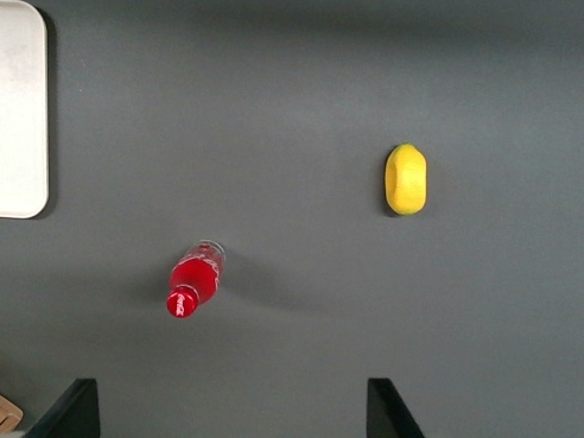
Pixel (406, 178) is 0.048m above the table.
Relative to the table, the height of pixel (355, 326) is 0.000m.
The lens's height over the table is 0.597m.
